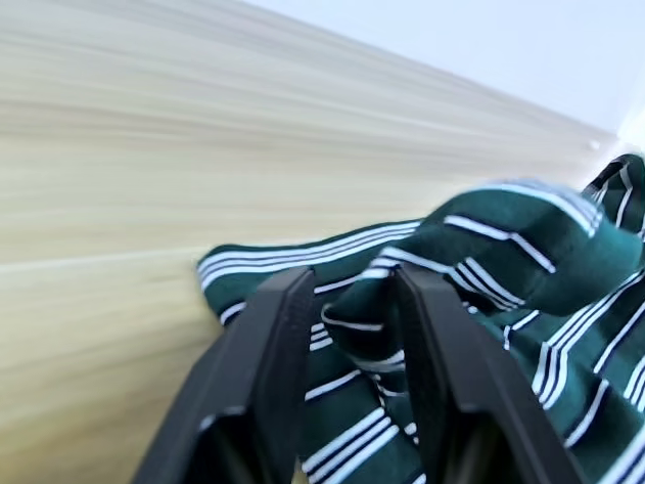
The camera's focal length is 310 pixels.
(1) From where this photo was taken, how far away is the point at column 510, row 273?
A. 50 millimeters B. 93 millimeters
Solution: B.
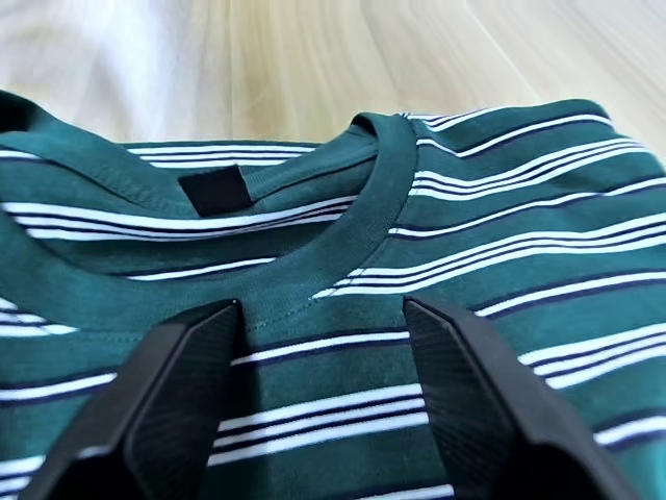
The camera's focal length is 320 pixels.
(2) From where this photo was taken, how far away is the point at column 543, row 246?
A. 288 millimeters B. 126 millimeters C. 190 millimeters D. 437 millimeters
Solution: B.
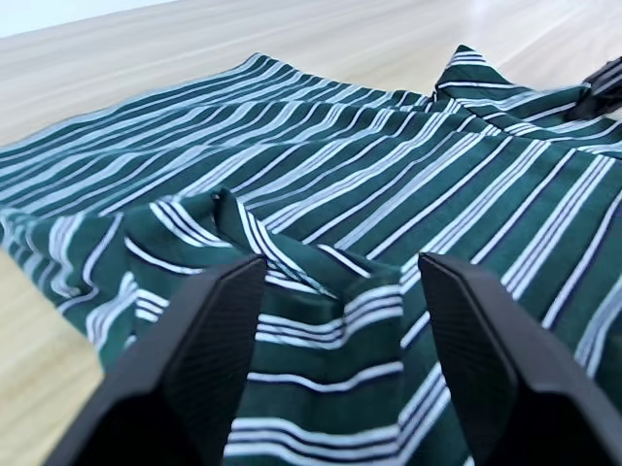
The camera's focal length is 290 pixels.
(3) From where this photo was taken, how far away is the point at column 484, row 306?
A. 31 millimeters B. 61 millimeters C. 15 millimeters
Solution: B.
